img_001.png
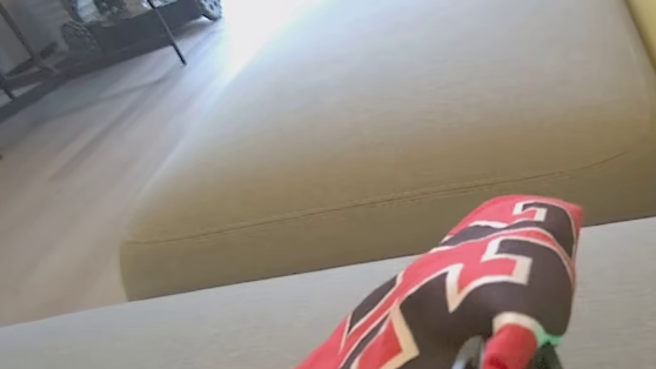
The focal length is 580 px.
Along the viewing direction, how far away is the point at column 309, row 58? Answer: 0.821 m
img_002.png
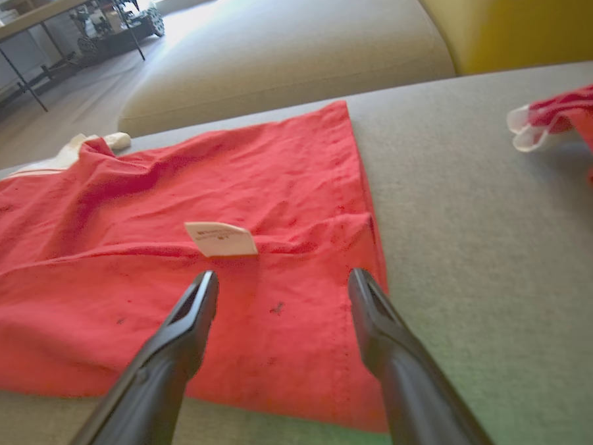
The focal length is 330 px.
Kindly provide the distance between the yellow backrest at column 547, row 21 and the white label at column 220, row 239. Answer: 0.425 m
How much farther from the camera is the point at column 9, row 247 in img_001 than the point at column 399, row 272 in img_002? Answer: 1.547 m
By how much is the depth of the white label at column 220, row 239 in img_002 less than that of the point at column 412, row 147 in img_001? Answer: 0.378 m
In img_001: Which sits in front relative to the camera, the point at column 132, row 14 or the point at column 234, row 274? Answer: the point at column 234, row 274
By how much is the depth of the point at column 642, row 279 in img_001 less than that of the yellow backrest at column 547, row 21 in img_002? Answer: 0.084 m
